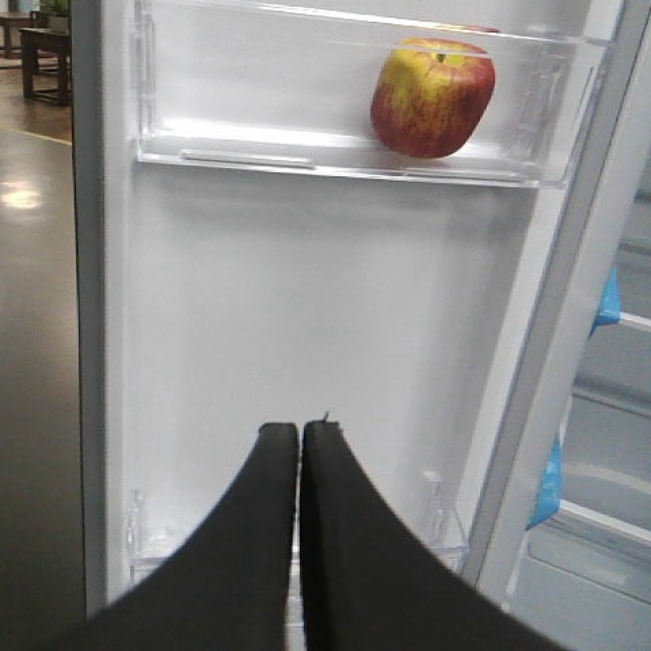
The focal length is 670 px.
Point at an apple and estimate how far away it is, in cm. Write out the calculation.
Location: (434, 91)
Edges: (412, 155), (450, 40)
Size in pixels = sqrt((450 - 412)**2 + (155 - 40)**2) = 121 px
True size ~ 7.2 cm
Distance from the camera = focal length * true size / size in pixels = 670 * 7.2 / 121 = 39.9 cm
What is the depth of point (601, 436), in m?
1.082
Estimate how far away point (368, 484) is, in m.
0.093
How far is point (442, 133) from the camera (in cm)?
41.3
